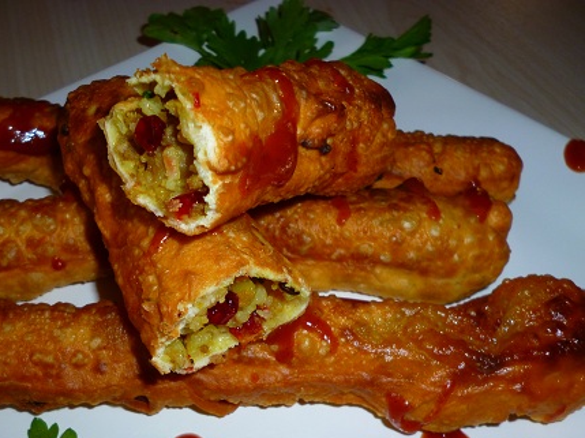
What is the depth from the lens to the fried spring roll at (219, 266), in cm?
21.4
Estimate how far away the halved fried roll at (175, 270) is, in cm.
21.4
